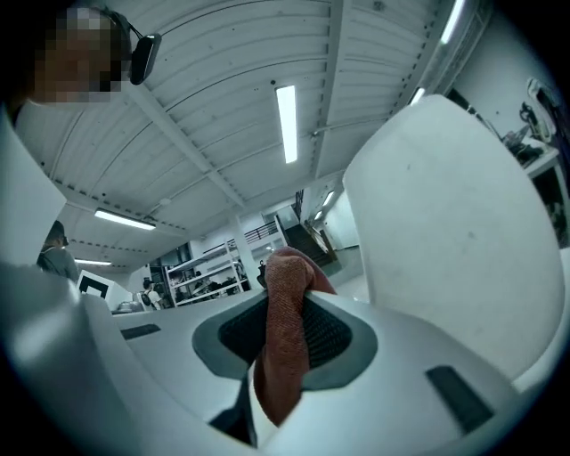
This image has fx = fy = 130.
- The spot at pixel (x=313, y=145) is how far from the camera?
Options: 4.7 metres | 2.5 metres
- 2.5 metres
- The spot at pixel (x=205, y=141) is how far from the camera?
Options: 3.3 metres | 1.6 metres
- 1.6 metres
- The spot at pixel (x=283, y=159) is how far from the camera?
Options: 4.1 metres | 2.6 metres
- 2.6 metres
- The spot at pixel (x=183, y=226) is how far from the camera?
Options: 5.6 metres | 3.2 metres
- 3.2 metres
